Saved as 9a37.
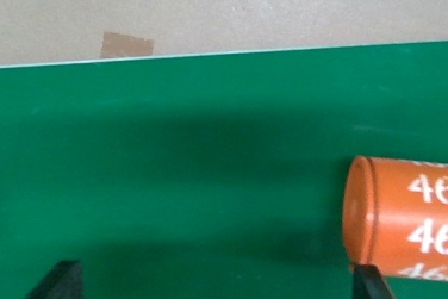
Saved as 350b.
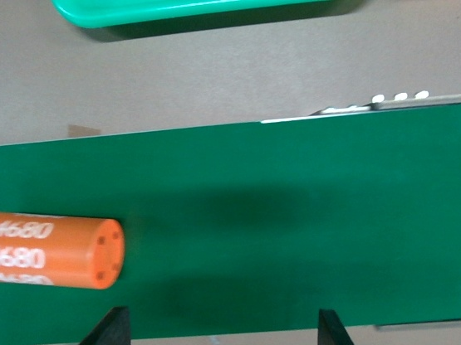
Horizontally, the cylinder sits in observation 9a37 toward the right.
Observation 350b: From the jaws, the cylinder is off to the left as seen in the photo.
